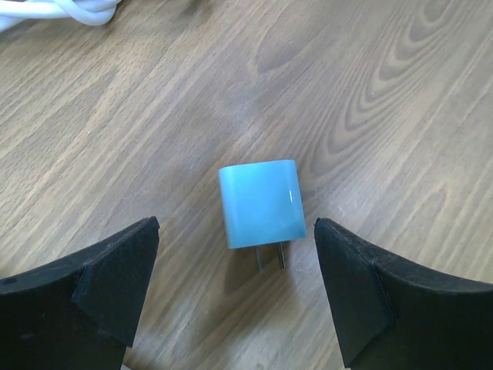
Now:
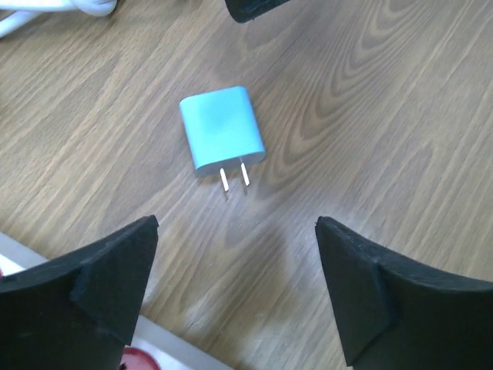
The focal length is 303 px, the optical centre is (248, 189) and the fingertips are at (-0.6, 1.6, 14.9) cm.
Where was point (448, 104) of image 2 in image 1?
[464, 145]
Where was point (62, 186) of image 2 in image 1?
[44, 218]
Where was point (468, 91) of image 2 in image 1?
[485, 132]
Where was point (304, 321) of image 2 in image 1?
out of view
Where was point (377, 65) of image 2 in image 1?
[394, 99]
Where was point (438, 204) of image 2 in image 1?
[449, 252]
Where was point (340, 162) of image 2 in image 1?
[351, 203]
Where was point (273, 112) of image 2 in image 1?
[282, 144]
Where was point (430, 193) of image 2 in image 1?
[442, 241]
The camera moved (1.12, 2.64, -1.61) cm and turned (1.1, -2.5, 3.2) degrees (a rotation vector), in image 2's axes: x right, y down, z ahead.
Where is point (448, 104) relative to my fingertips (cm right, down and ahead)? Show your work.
Same point in image 1: (464, 145)
Lens distortion: small
With the camera's turn undone = (464, 145) rotated by (-1.1, 2.5, -3.2) degrees = (481, 137)
Disparity in x = 481 - 448 = 33 px
Pixels from centre = 481 - 248 = 233 px
Depth = (focal length · move right - pixels from centre · move ahead) / disparity = (303 · 1.12 - 233 · (-1.61)) / 33 = (339.36 - (-375.13)) / 33 = 714.49 / 33 = 21.7 cm
Right of the camera ≈ 14.6 cm
Down from the camera ≈ -6.1 cm
From the fingertips = (right, down, depth) - fingertips = (14.6, -6.1, 21.7) - (-0.6, 1.6, 14.9) = (15.2, -7.7, 6.8) cm
Between the fingers? no
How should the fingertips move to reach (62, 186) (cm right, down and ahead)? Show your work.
Same point in image 1: (44, 218)
Lens distortion: small
With the camera's turn undone = (44, 218) rotated by (-1.1, 2.5, -3.2) degrees = (64, 234)
Disparity in y = 234 - 186 = 48 px
Pixels from centre = 234 - 189 = 45 px
Depth = (focal length · move down - pixels from centre · move ahead) / disparity = (303 · 2.64 - 45 · (-1.61)) / 48 = (799.92 - (-72.45)) / 48 = 872.37 / 48 = 18.2 cm
Right of the camera ≈ -11.4 cm
Down from the camera ≈ -0.1 cm
From the fingertips = (right, down, depth) - fingertips = (-11.4, -0.1, 18.2) - (-0.6, 1.6, 14.9) = (-10.8, -1.7, 3.3) cm
Between the fingers? no
